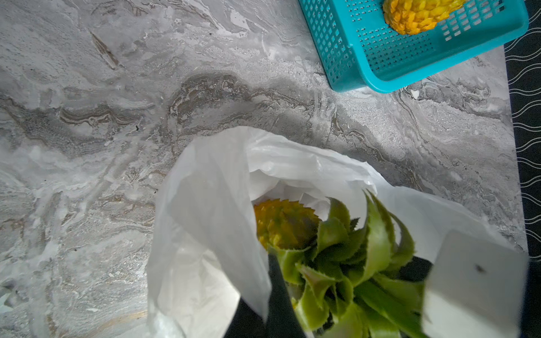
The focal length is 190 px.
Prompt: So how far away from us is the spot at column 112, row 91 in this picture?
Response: 0.240 meters

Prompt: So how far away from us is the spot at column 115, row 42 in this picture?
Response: 0.244 meters

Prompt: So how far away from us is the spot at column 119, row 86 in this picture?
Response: 0.242 meters

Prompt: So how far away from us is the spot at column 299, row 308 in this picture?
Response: 0.124 meters

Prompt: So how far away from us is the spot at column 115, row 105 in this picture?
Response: 0.240 meters

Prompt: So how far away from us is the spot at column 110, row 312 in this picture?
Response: 0.224 meters

